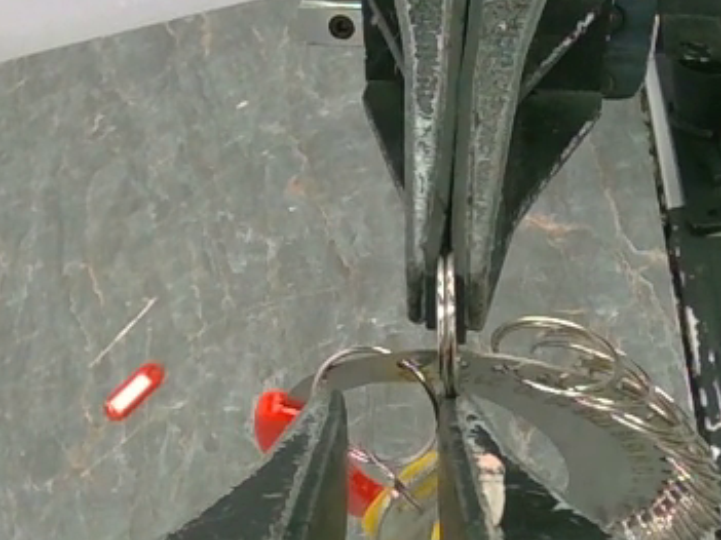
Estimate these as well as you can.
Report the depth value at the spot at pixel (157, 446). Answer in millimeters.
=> About 590 mm.
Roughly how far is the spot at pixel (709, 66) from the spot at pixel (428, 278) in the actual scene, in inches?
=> Around 18.2 in, point to point.
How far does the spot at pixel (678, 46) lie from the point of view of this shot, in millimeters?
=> Roughly 518 mm from the viewpoint.
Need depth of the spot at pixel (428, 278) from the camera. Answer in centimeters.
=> I'd estimate 13.7 cm.
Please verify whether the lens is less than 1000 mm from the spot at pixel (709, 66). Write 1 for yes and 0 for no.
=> 1
